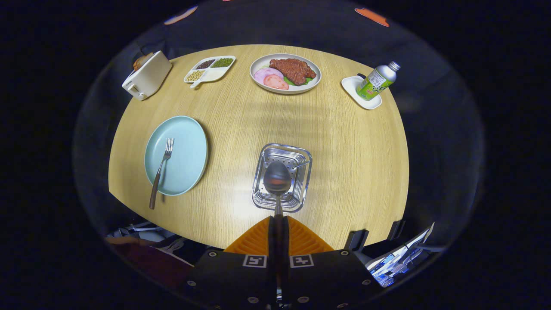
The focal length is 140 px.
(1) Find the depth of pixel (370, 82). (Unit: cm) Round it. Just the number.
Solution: 25
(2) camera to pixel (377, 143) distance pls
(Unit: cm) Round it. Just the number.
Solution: 31
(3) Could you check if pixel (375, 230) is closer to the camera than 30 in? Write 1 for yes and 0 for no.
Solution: 1
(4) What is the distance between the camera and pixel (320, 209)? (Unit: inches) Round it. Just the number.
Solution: 11
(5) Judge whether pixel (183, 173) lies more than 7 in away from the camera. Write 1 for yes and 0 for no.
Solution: 1
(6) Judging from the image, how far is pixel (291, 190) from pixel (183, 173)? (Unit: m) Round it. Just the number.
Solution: 0.25
